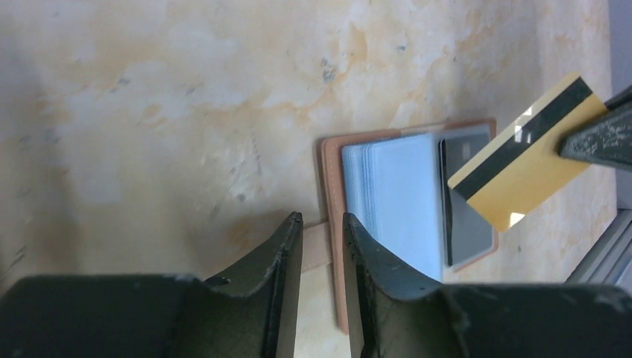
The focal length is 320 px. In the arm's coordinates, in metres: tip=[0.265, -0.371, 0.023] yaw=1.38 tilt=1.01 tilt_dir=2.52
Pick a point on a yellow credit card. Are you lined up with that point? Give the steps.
Yellow credit card: pixel (525, 160)
Spot straight below the gripper: (308, 218)
Offset right in the picture ≈ 0.115 m
Offset up in the picture ≈ 0.030 m
Picture right, in the arm's axes = (cos(yaw), sin(yaw)) = (cos(1.38), sin(1.38)) = (0.190, 0.982)
Picture up, in the arm's axes = (-sin(yaw), cos(yaw)) = (-0.982, 0.190)
Move = offset right × picture right + offset up × picture up = 0.115 × (0.190, 0.982) + 0.030 × (-0.982, 0.190) = (-0.008, 0.119) m
New position = tip + move = (0.265, -0.371) + (-0.008, 0.119) = (0.257, -0.252) m
Distance to move = √((-0.008)² + 0.119²) = 0.119 m
Lined up (within 0.02 m)? 0.119 ≥ 0.02, so no
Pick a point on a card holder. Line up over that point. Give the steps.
Card holder: pixel (333, 179)
Spot straight below the gripper: (308, 218)
Offset right in the picture ≈ 0.013 m
Offset up in the picture ≈ 0.019 m
Picture right, in the arm's axes = (cos(yaw), sin(yaw)) = (cos(1.38), sin(1.38)) = (0.190, 0.982)
Picture up, in the arm's axes = (-sin(yaw), cos(yaw)) = (-0.982, 0.190)
Move = offset right × picture right + offset up × picture up = 0.013 × (0.190, 0.982) + 0.019 × (-0.982, 0.190) = (-0.016, 0.016) m
New position = tip + move = (0.265, -0.371) + (-0.016, 0.016) = (0.249, -0.355) m
Distance to move = √((-0.016)² + 0.016²) = 0.023 m
Lined up already (within 0.02 m)? 0.023 ≥ 0.02, so no
